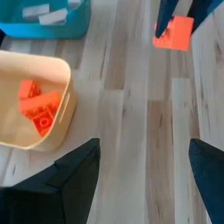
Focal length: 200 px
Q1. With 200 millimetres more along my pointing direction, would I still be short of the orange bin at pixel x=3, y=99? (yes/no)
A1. yes

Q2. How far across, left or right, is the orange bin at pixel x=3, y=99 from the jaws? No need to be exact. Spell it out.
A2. left by two hundred forty-six millimetres

